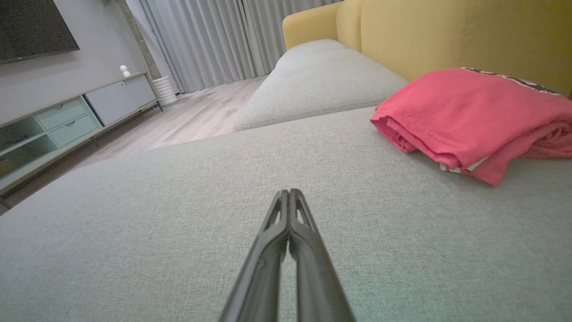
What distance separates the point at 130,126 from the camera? 252.5 centimeters
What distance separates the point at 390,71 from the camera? 72.0 centimeters
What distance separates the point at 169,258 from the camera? 20.7 centimeters
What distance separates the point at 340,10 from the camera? 198.5 centimeters
